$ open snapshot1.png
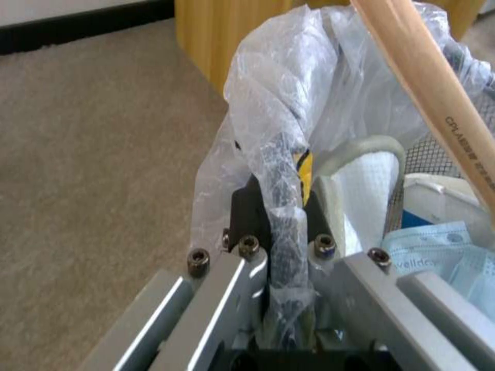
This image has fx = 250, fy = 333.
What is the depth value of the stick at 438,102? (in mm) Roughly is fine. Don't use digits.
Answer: one hundred fifteen millimetres
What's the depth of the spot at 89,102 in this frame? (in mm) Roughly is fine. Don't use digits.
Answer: five hundred sixty-six millimetres
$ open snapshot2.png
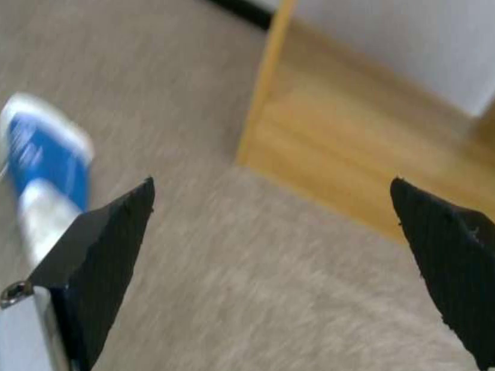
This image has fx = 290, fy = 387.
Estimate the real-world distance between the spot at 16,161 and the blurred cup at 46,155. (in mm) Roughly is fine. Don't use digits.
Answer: twenty-eight millimetres
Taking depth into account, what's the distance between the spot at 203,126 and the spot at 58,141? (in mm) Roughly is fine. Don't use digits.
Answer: two hundred fifteen millimetres
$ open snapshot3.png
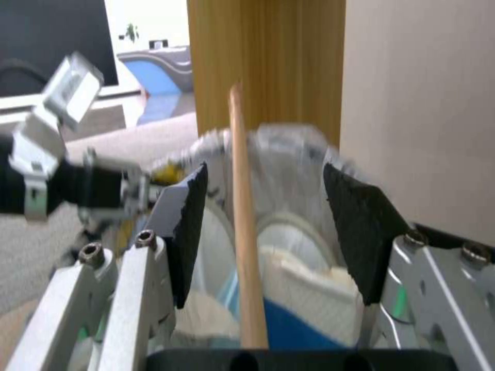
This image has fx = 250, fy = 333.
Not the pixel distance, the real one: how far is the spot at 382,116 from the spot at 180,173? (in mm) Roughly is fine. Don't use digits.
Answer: seven hundred eighteen millimetres
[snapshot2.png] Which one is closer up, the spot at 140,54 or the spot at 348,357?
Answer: the spot at 348,357
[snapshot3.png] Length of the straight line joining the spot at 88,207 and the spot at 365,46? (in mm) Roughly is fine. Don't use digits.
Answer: eight hundred three millimetres
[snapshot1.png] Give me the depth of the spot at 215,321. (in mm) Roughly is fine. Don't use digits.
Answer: seventy millimetres
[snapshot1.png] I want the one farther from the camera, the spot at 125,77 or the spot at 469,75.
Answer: the spot at 125,77
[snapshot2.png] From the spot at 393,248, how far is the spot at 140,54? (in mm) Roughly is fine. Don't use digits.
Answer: five hundred three millimetres
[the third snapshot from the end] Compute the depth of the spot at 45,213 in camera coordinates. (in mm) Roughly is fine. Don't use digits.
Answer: four hundred fifteen millimetres
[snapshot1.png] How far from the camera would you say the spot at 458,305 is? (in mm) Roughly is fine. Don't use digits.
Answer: sixty-nine millimetres
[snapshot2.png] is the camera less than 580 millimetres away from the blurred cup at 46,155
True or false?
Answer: true
